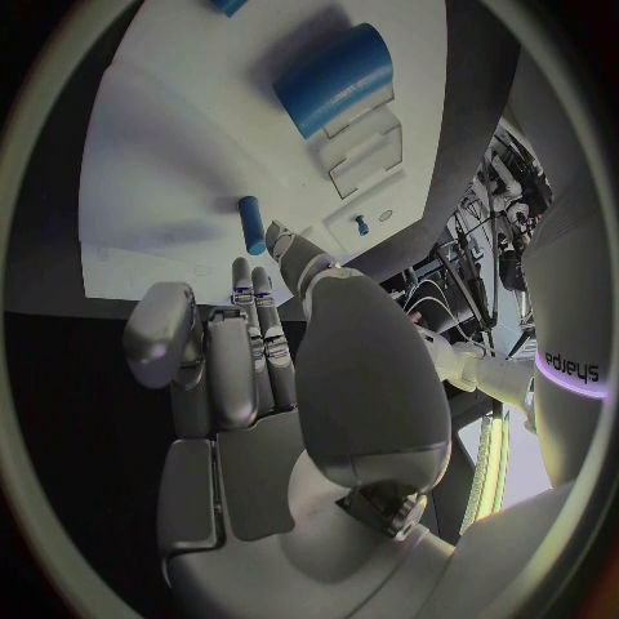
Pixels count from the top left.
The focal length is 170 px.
- distance from camera to the peg near column 252, row 223 (cm)? Round it. Spell it out. Write 'missing' for anything that's not in the picture.
- Twelve centimetres
- Report the depth value at the spot at column 415, row 208. I need it in cm. Round it. Spell it out.
- Twenty-five centimetres
